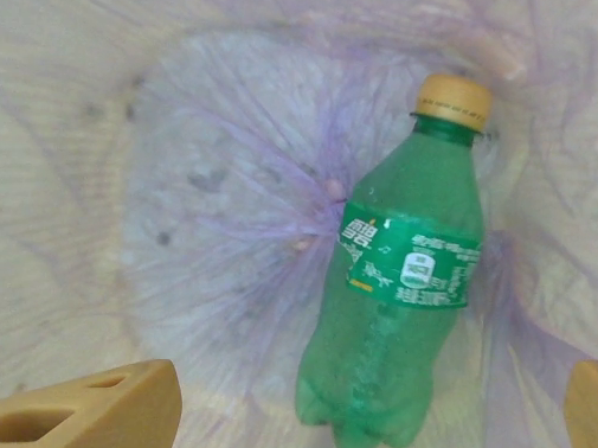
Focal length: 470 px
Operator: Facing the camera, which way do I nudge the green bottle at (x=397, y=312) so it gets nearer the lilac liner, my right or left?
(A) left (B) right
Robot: (B) right
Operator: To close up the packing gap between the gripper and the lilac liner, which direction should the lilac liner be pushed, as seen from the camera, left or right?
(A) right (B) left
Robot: (A) right
